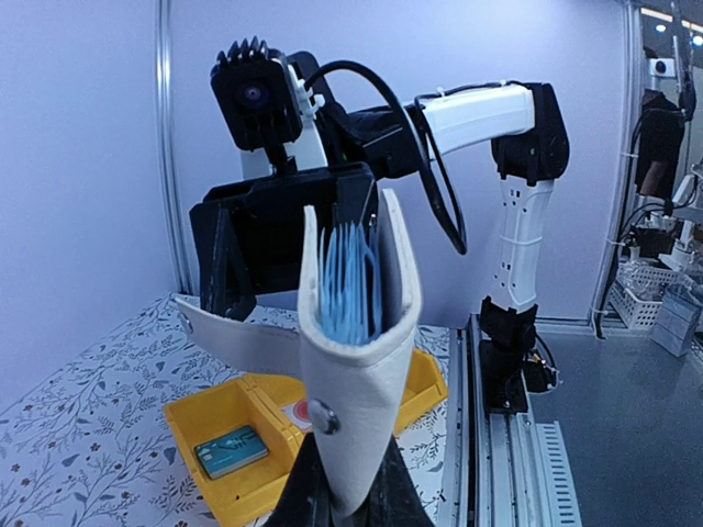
depth to pixel (154, 188) = 0.824 meters
depth to pixel (602, 457) = 0.385 meters
depth to pixel (412, 505) = 0.060 meters
depth to pixel (330, 468) = 0.063 meters
